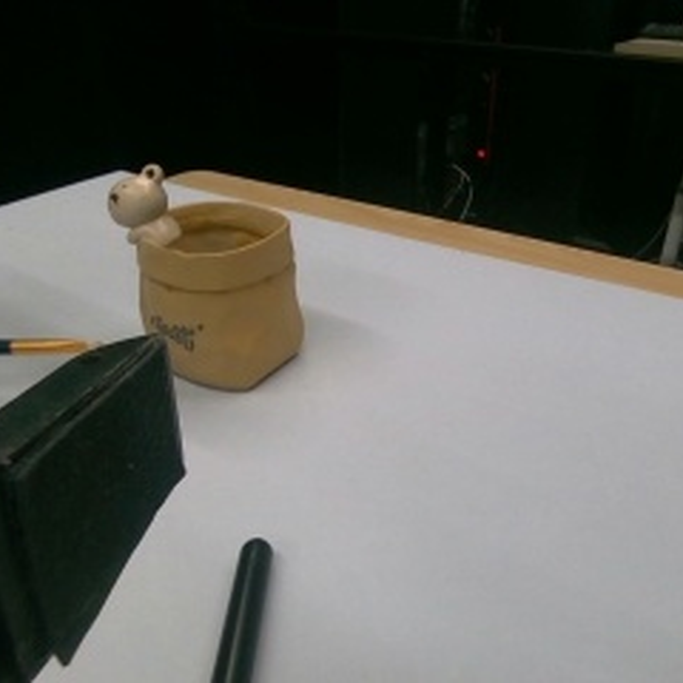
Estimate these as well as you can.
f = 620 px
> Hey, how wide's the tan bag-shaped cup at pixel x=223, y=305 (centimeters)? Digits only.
7.5
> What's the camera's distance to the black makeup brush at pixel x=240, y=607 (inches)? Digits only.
7.9
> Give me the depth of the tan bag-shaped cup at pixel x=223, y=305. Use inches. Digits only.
11.4
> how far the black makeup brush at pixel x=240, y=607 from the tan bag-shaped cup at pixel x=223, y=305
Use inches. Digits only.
5.6
